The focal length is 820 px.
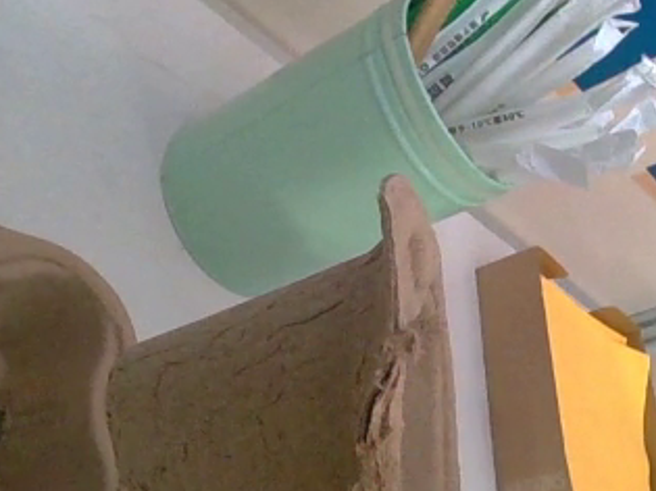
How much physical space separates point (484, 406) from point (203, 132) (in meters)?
0.308

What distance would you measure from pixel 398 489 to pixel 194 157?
342 mm

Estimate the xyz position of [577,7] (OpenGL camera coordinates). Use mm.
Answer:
(115, 110, -372)

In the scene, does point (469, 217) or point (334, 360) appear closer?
point (334, 360)

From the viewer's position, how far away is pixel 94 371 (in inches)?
10.09

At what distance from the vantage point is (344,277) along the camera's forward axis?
118 millimetres

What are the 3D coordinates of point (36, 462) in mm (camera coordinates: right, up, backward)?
(-92, -69, -261)

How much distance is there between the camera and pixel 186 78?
470mm

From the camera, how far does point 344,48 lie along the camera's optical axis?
36.4 centimetres

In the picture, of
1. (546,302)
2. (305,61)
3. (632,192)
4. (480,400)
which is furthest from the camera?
(632,192)

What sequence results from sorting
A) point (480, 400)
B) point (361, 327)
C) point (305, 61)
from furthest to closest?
point (480, 400) > point (305, 61) > point (361, 327)

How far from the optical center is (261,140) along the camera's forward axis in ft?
1.259

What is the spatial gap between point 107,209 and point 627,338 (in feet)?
1.793

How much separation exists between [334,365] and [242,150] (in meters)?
0.284

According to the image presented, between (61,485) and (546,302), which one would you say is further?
(546,302)

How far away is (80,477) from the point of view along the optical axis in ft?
0.832

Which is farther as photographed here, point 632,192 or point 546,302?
point 632,192

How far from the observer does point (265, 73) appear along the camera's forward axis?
0.532m

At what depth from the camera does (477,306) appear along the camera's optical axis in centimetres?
64.7

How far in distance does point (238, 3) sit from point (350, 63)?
237mm

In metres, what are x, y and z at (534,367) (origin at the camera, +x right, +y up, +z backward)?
(0.151, -0.089, -0.591)

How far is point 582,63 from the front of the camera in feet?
1.257

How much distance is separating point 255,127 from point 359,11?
0.220 meters
